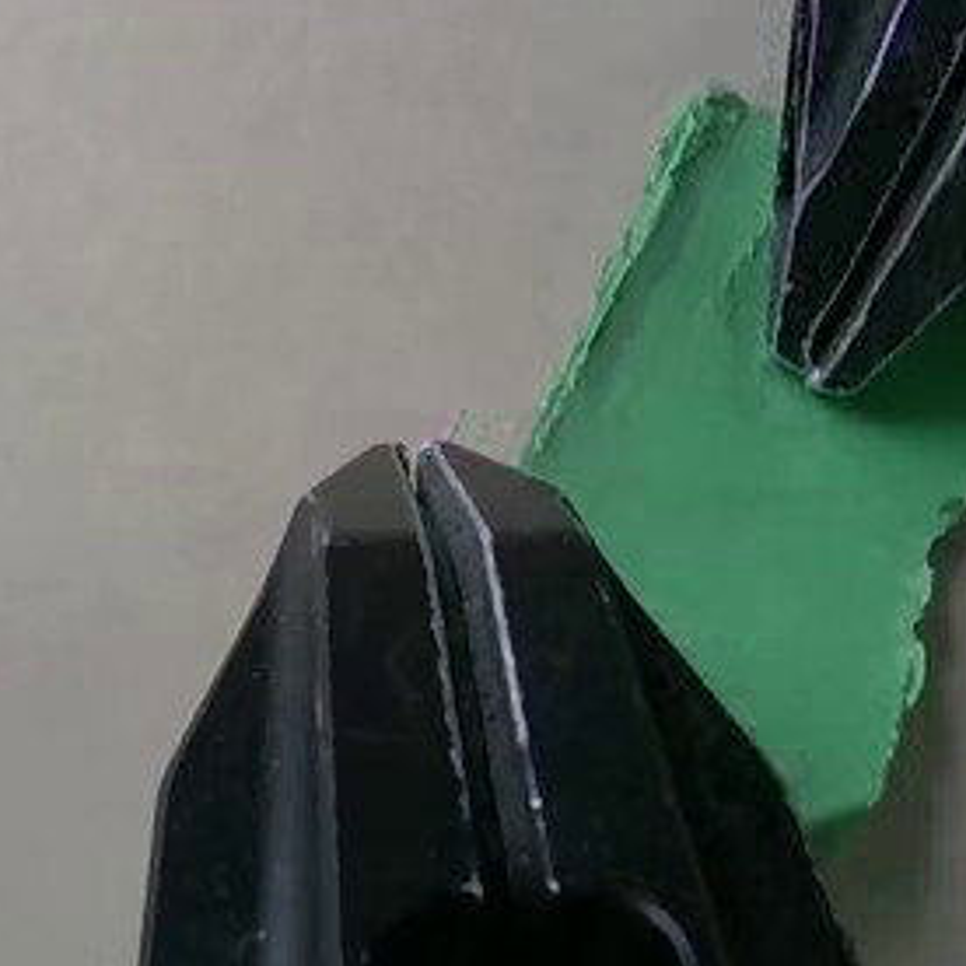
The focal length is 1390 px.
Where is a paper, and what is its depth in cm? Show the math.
Pixel: (771, 516)
Edge pixels: (564, 365), (935, 538)
Size in pixels = √((935 - 564)² + (538 - 365)²) = 409 px
Actual size ≈ 3.6 cm
Distance = focal length · actual size / size in pixels = 1390 · 3.6 / 409 = 12.2 cm
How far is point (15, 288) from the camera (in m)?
0.137
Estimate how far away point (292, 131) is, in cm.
14.4
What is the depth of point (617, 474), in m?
0.127
